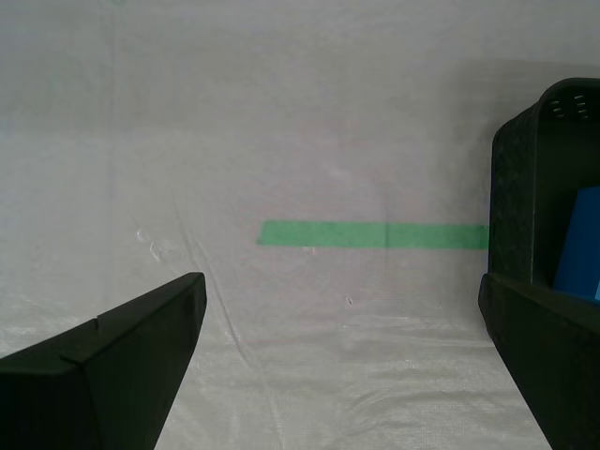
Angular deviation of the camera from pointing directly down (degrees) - 1°
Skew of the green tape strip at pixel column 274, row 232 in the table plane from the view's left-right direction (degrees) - 1°
